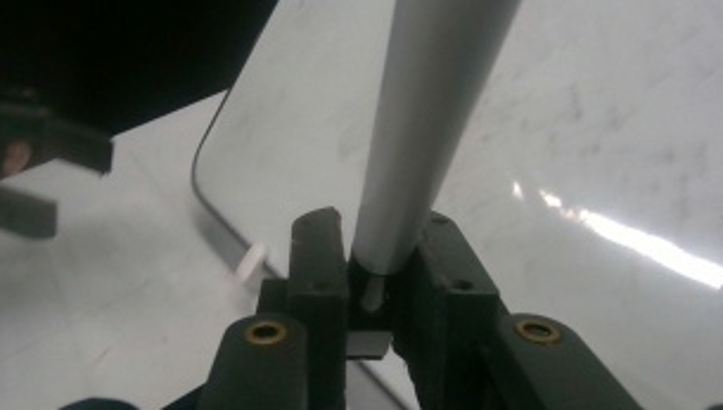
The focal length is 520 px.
(1) I want to know how far the board seen at <653, 117> is from the surface at <484, 122>. Tell me briefly.
Solution: About 57 mm, straight-line.
(2) is the surface at <169, 84> nearer to camera compared to the marker seen at <439, 69>
Solution: Nope.
(3) depth from camera for the board seen at <653, 117>
Tell me briefly.
Solution: 164 mm, roughly.
(4) Am I right that the surface at <593, 31> is closer to the camera than the surface at <719, 361>, or not?
Solution: Nope.
